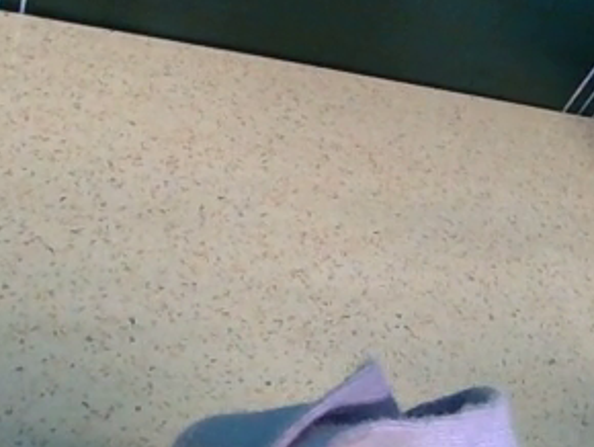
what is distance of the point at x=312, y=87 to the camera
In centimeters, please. approximately 63.7 centimetres
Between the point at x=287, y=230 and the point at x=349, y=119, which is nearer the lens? the point at x=287, y=230
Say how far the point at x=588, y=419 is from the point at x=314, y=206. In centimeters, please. approximately 21.6 centimetres
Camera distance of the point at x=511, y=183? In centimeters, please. approximately 64.9 centimetres
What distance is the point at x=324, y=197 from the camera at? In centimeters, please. approximately 54.9 centimetres
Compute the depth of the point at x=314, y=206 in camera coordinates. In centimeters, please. approximately 53.9 centimetres
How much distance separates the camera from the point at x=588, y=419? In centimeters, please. approximately 49.9 centimetres
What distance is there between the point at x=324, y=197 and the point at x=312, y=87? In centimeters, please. approximately 12.6 centimetres
